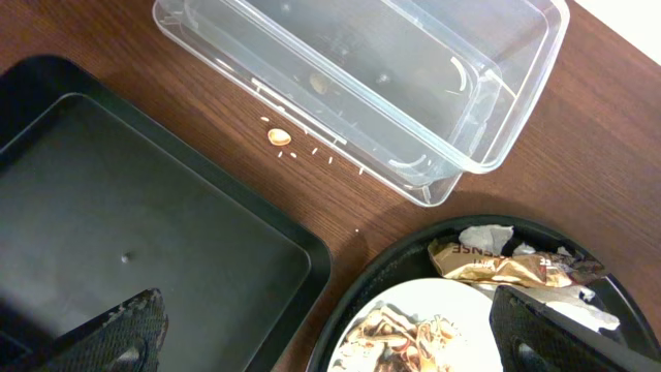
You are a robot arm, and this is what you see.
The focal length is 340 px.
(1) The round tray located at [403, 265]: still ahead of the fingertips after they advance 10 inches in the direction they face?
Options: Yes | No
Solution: No
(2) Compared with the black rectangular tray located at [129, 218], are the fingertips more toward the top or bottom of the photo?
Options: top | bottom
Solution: bottom
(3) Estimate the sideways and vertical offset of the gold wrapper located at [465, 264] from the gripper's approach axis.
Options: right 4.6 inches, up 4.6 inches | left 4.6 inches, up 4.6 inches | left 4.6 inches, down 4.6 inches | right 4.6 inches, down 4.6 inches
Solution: right 4.6 inches, down 4.6 inches
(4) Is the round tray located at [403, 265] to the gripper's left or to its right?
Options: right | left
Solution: right
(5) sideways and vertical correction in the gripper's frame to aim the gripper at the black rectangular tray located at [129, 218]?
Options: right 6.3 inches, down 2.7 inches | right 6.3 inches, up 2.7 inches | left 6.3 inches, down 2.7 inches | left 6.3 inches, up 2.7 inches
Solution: left 6.3 inches, down 2.7 inches
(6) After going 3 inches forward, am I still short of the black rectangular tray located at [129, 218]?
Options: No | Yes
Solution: Yes
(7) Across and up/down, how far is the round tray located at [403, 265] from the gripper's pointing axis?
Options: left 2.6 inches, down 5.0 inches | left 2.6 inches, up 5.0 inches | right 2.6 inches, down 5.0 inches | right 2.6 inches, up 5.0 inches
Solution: right 2.6 inches, down 5.0 inches
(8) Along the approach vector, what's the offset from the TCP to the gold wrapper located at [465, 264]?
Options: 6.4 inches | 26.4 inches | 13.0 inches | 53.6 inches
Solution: 6.4 inches
